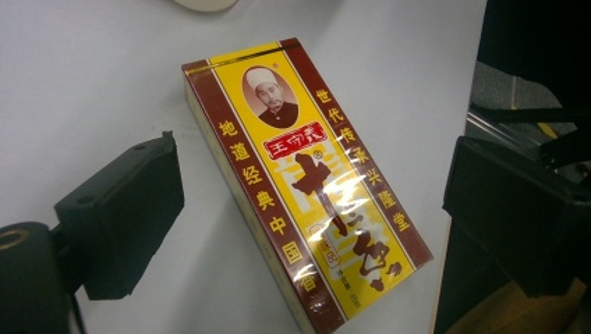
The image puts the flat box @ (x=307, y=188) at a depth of 0.121 m.
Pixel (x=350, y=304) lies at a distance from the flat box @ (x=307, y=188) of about 0.045 m.
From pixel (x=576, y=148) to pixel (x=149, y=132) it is 1.397 m.
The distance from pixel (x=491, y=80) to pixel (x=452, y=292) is 1.440 m.
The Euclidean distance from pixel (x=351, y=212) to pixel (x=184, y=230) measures 0.069 m.
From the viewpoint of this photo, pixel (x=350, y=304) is 0.109 m away.
